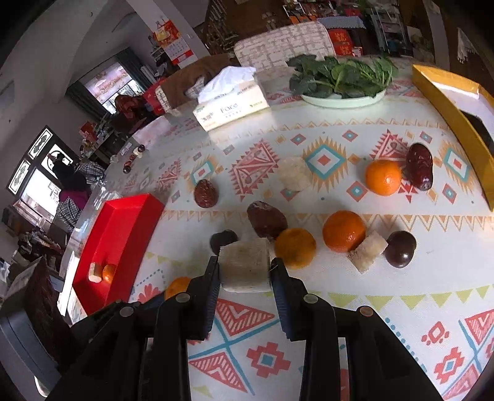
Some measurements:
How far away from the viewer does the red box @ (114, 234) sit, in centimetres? 33.7 cm.
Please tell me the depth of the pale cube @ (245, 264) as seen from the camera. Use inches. 4.4 in.
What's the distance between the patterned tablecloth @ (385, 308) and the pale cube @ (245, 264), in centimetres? 11.5 cm.
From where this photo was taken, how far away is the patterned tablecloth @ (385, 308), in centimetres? 10.0 cm.
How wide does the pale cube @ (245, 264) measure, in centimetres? 3.1 cm.
